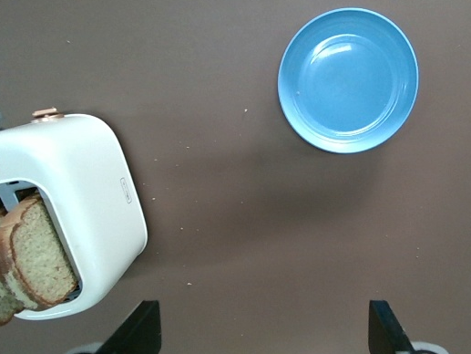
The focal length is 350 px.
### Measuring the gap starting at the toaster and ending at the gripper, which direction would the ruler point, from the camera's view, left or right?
right

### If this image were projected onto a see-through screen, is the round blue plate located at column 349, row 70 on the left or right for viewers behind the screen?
left

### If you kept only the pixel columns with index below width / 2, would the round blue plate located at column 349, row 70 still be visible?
no

